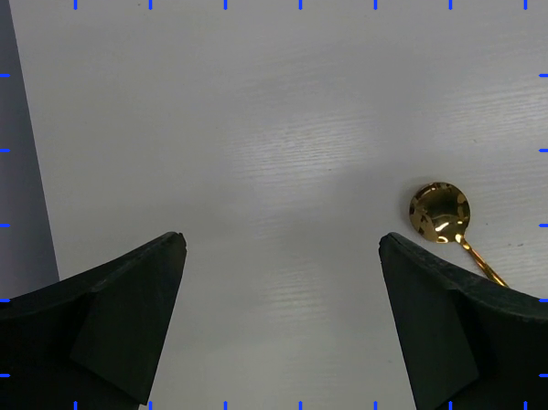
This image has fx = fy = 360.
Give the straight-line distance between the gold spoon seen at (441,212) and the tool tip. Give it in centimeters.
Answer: 12.7cm
